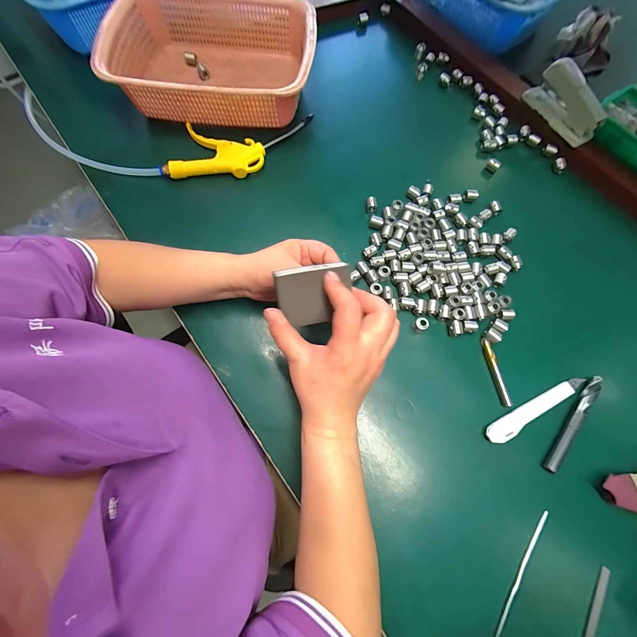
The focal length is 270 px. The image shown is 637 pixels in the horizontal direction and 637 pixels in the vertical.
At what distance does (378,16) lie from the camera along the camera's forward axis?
0.510 m

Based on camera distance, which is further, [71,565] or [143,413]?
[143,413]

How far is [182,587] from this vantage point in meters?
0.169

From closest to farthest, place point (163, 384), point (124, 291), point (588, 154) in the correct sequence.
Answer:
1. point (163, 384)
2. point (124, 291)
3. point (588, 154)

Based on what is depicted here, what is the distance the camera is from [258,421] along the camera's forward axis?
0.313 m

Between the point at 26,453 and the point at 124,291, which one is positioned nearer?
the point at 26,453

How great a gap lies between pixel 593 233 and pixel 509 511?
1.608 ft

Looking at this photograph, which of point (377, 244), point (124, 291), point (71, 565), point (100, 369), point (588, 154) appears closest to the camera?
point (71, 565)

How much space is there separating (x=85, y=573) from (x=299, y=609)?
0.160m

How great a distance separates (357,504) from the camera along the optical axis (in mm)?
237

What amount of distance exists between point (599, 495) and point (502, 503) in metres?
0.107

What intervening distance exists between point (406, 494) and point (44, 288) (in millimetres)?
397

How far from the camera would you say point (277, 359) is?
0.333 meters

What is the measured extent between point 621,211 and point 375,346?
21.01 inches

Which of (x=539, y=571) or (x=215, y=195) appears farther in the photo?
(x=215, y=195)

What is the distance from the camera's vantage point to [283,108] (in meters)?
0.402

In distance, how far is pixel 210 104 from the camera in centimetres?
39.9

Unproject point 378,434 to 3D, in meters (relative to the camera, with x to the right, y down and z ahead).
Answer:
(0.068, 0.132, 0.312)

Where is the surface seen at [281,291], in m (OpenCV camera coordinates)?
(-0.033, -0.024, 0.240)

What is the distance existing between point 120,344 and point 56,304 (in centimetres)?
5.8

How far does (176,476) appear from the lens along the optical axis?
0.215m

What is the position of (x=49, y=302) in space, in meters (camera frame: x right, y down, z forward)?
(-0.225, -0.013, 0.229)

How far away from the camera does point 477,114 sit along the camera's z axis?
452 millimetres
